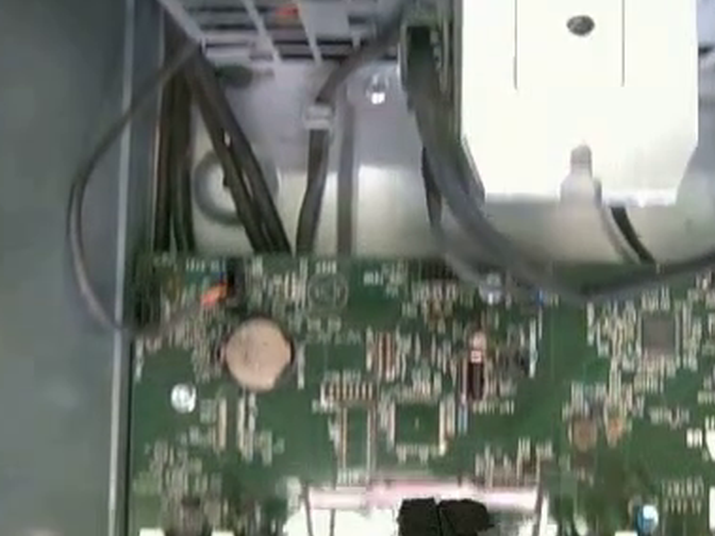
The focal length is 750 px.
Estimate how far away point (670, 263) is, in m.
0.24
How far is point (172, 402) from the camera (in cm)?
23.0
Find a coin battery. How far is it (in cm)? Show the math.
Position in the image: (257, 350)
Edge pixels: (233, 378), (281, 330)
Size in the image = √((281 − 233)² + (378 − 330)²) = 68 px
Real size ≈ 2.1 cm
Depth = focal length × real size / size in the image = 750 × 2.1 / 68 = 23.2 cm
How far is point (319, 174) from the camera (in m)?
0.25
